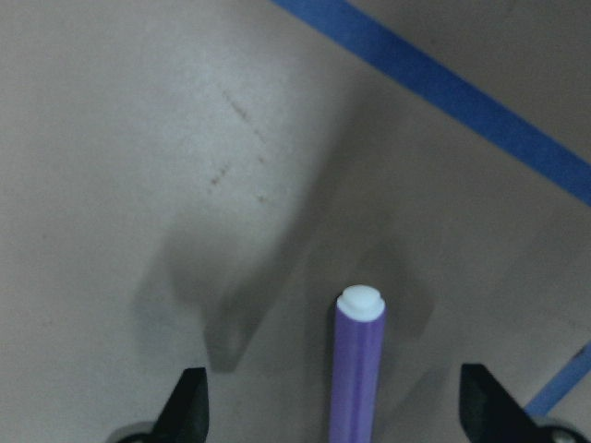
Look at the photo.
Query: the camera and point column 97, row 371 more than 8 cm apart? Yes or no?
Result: Yes
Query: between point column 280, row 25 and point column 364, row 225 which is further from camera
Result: point column 364, row 225
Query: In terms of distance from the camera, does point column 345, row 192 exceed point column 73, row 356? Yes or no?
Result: No
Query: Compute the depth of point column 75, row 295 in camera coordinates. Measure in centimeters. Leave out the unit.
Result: 14.2
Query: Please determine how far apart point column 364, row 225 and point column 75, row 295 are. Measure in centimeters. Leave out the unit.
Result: 9.8
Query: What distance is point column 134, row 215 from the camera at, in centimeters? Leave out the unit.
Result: 13.2
